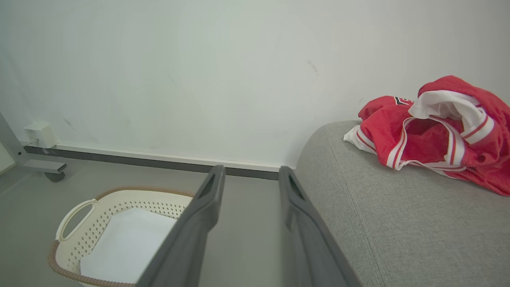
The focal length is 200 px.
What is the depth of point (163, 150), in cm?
78.4
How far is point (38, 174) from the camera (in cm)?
75.9
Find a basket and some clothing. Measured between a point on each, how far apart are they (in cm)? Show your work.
Basket: pixel (119, 207), depth: about 53.7 cm
Clothing: pixel (434, 131), depth: about 28.5 cm
Difference in the image plane: about 67.3 cm
Depth difference = 53.7 - 28.5 = 25.2 cm
Distance = sqrt(difference in the image plane^2 + depth difference^2) = sqrt(67.3^2 + 25.2^2) = 71.9 cm
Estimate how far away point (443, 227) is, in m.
0.22
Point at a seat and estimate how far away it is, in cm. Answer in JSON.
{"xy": [378, 223], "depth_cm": 24.6}
